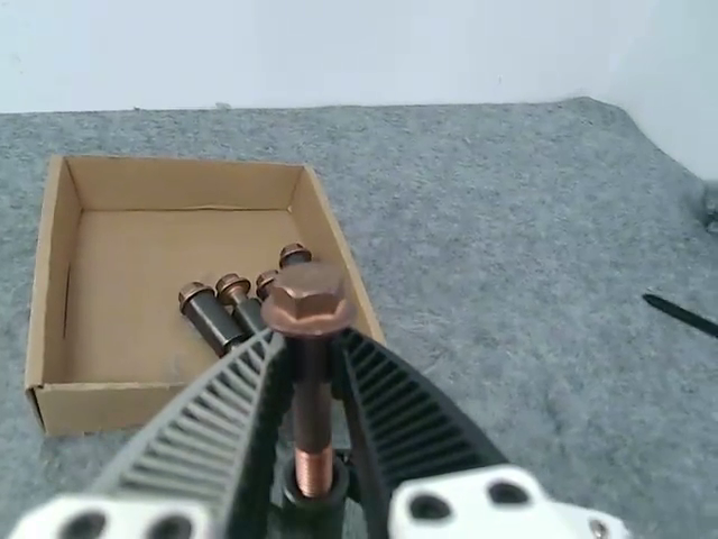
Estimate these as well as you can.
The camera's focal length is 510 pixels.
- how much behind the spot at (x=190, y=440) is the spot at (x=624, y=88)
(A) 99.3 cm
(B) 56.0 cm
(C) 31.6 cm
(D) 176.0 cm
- (B)
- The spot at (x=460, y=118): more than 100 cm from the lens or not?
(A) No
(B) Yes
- (A)
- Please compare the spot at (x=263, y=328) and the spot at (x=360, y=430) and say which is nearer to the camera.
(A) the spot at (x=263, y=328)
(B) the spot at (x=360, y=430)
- (B)
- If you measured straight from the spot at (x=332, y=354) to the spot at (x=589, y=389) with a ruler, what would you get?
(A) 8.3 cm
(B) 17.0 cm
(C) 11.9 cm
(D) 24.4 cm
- (D)
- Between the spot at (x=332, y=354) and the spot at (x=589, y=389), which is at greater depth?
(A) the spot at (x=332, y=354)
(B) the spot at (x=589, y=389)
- (B)
